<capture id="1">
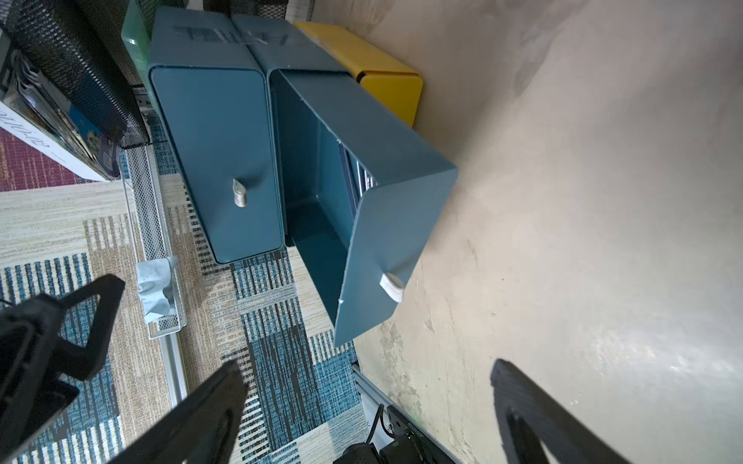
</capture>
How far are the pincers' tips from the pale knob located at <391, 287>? 99 millimeters
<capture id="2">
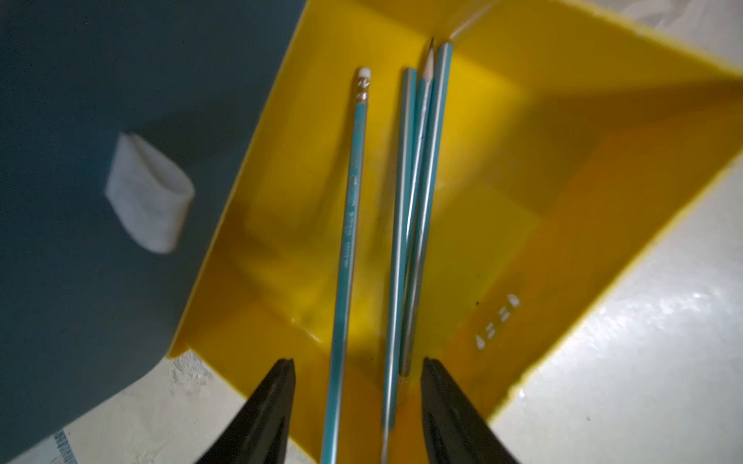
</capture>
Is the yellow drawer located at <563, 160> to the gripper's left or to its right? right
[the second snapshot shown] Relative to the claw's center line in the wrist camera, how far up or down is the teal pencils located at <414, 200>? up by 38 millimeters
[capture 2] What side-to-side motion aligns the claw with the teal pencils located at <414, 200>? right by 27 millimeters
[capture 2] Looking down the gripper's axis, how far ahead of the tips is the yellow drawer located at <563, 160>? 58 millimeters
